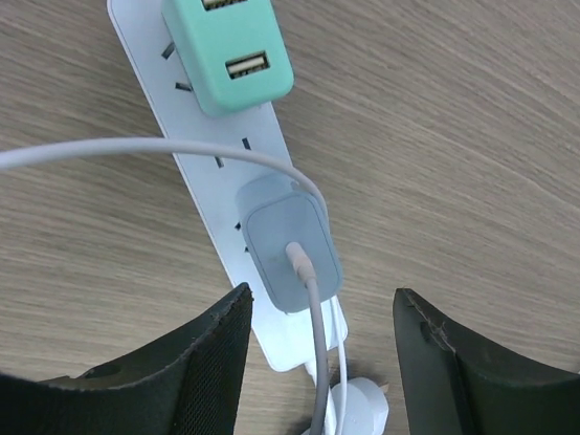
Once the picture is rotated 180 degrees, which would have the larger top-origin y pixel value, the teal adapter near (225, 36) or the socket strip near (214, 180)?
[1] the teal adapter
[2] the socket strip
1
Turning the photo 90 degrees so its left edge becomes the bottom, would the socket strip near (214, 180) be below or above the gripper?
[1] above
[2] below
2
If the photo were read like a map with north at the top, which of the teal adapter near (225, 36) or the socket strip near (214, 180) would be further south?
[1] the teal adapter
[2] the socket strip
2
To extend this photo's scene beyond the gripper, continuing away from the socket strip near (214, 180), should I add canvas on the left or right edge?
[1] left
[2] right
2
